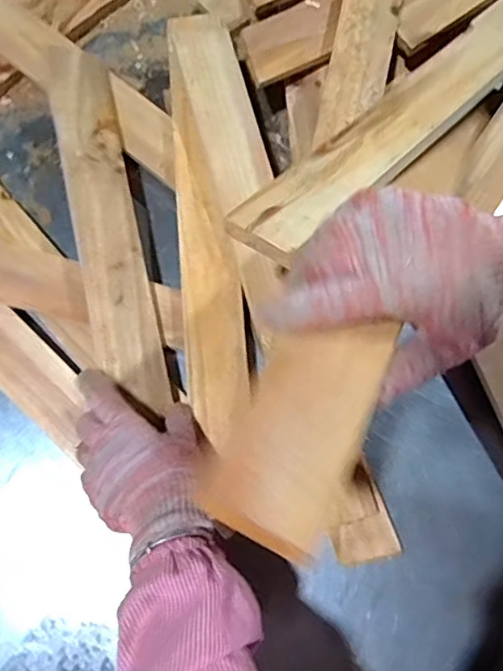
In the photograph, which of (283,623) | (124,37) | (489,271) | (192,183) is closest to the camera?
(489,271)

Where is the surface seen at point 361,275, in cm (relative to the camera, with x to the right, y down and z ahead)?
(6.1, -3.4, 32.2)

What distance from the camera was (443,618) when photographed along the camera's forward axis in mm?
529

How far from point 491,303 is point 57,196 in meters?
0.484

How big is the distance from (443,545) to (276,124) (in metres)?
0.479

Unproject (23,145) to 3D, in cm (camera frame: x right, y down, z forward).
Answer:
(-24.7, -20.7, 64.1)

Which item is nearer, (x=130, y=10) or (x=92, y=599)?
(x=92, y=599)

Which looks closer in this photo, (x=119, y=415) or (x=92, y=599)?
(x=119, y=415)

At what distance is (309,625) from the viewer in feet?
1.735

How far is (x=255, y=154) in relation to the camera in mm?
574

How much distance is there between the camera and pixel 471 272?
1.023ft

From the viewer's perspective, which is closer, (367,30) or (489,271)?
(489,271)

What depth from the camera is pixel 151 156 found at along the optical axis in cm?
61.3

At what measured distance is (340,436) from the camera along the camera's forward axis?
29.2 cm

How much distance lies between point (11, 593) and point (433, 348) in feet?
1.465

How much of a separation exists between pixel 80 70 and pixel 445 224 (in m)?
0.446

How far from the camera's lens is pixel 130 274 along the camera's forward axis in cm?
55.7

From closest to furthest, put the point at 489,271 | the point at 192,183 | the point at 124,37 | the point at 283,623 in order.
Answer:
the point at 489,271, the point at 283,623, the point at 192,183, the point at 124,37

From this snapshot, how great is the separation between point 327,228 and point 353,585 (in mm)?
360

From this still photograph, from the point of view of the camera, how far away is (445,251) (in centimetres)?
31.7

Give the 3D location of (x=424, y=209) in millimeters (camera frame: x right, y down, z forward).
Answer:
(101, -73, 334)

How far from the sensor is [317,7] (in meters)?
0.597

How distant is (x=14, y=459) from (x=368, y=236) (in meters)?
0.414
